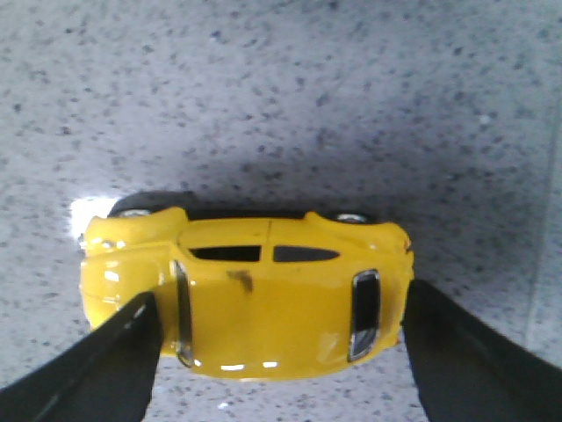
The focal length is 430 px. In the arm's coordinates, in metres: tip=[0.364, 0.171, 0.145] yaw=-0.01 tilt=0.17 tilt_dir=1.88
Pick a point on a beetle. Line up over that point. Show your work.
Beetle: at (254, 291)
Going straight down, the gripper lands at: (289, 319)
Gap right in the picture: about -0.008 m
Gap up in the picture: about 0.010 m
Picture right, in the arm's axes = (cos(yaw), sin(yaw)) = (cos(-0.01), sin(-0.01)) = (1.000, -0.010)
Picture up, in the arm's axes = (-sin(yaw), cos(yaw)) = (0.010, 1.000)
Move = gap right * picture right + gap up * picture up = -0.008 * (1.000, -0.010) + 0.010 * (0.010, 1.000) = (-0.008, 0.010) m
New position = tip + move = (0.364, 0.171) + (-0.008, 0.010) = (0.356, 0.181) m
Length of the move = sqrt((-0.008)^2 + 0.010^2) = 0.013 m
Lined up already (within 0.02 m)? 0.013 < 0.02, so yes
